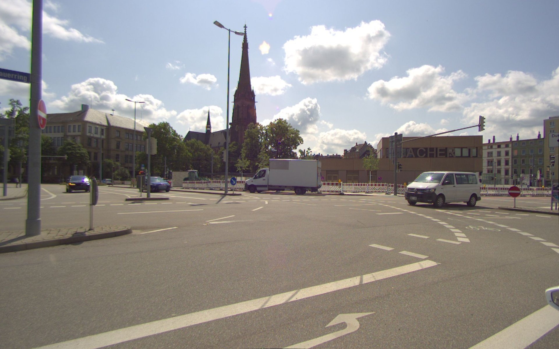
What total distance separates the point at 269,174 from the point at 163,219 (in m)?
17.4

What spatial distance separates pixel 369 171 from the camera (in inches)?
1676

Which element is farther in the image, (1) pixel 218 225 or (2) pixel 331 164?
(2) pixel 331 164

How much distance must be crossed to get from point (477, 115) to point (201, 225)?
23.5 m

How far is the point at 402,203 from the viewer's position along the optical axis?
52.4 ft

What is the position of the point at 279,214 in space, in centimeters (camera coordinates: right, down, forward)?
(-7, 129, 1008)

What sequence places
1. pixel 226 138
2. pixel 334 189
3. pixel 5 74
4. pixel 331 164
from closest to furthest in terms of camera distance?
pixel 5 74 → pixel 226 138 → pixel 334 189 → pixel 331 164

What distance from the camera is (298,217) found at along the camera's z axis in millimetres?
9729

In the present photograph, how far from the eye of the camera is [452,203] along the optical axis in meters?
16.8

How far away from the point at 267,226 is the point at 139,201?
8.22m

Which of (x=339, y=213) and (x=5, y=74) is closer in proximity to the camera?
(x=5, y=74)

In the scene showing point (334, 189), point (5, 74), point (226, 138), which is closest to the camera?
point (5, 74)

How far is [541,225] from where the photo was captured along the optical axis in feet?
30.2

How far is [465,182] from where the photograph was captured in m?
16.5

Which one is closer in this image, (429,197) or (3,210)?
(3,210)

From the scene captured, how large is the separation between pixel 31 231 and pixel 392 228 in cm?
859

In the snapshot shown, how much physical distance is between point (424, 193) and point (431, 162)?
27.6 m

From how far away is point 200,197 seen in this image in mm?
16276

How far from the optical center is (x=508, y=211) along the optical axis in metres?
13.2

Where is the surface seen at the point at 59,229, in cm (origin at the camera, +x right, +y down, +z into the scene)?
(-495, 113, 638)

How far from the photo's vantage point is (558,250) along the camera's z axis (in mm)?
6122

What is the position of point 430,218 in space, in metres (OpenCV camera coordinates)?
(5.37, 1.45, 10.31)

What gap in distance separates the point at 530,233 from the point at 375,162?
115 ft
